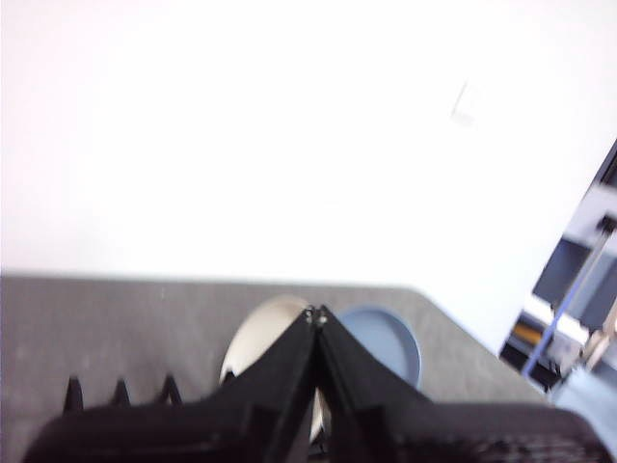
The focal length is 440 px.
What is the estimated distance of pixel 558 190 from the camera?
4.338 ft

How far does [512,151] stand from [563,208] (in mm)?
373

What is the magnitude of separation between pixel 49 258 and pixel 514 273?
4.217 ft

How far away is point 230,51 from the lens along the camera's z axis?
0.721 m

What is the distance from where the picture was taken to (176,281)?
85.9cm

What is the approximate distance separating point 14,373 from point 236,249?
444 mm

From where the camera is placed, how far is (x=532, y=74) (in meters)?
1.053

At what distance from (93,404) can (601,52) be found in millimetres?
1350

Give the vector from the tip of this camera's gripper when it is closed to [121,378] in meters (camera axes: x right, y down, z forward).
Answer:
(-0.262, 0.171, 0.462)

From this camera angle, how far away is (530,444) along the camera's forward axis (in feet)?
0.170

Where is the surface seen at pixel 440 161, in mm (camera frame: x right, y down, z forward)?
(298, -170, 1053)

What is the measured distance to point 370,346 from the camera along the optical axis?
0.659 meters

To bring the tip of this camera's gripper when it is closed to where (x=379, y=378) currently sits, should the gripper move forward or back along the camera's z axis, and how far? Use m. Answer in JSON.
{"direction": "back", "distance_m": 0.046}

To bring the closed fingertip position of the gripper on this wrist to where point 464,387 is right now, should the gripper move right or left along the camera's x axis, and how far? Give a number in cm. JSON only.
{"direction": "right", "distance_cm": 29.3}

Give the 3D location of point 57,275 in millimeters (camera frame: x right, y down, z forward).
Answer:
(-438, 73, 746)

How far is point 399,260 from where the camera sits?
1161 millimetres

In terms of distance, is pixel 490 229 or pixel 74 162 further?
pixel 490 229

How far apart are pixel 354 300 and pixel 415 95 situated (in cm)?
48.1

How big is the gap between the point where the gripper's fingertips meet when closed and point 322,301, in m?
0.865

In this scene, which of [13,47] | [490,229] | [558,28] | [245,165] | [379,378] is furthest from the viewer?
[490,229]

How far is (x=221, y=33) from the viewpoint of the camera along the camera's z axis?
703 mm

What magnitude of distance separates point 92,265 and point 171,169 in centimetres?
22.3

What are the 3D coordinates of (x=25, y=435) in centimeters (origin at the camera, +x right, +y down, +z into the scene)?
(-31.6, 22.2, 47.6)

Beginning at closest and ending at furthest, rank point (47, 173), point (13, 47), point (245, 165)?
point (13, 47), point (47, 173), point (245, 165)

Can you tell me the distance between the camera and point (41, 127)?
648 mm

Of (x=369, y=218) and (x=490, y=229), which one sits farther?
(x=490, y=229)
